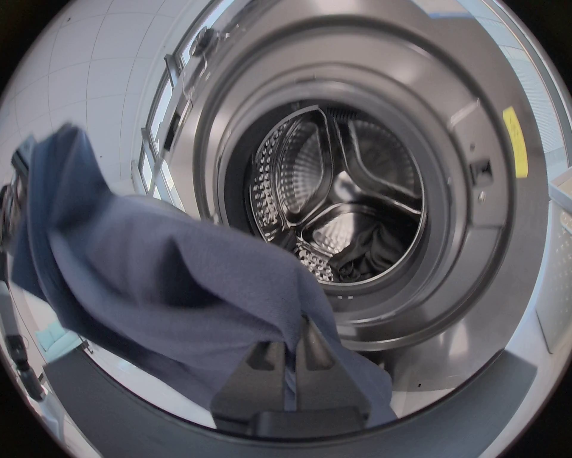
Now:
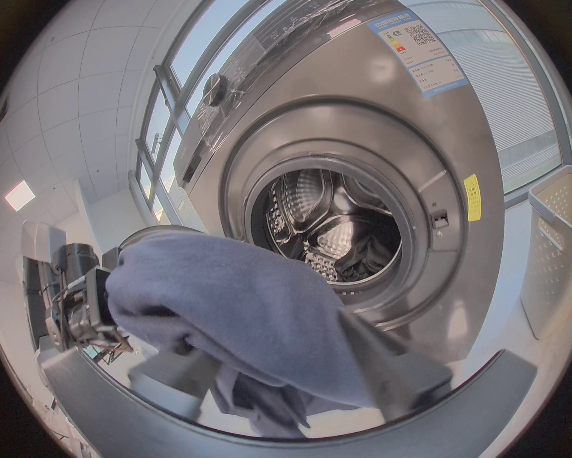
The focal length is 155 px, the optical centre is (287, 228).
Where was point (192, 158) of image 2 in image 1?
[173, 119]
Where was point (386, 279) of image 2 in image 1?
[399, 278]
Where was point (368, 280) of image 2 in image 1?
[374, 279]
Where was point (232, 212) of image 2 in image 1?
[206, 177]
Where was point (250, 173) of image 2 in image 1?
[229, 123]
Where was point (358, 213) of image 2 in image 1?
[362, 202]
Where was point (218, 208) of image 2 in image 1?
[192, 174]
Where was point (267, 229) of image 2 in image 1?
[248, 207]
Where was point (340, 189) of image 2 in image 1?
[342, 174]
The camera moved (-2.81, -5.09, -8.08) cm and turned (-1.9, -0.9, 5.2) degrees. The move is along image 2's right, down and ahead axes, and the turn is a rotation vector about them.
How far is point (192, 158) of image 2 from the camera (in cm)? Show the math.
Same point in image 1: (173, 119)
Lens distortion: too large to triangulate
Depth by eye: about 30.1 cm
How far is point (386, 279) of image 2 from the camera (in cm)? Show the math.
Same point in image 1: (399, 278)
Lens distortion: too large to triangulate
Depth by eye: about 26.4 cm
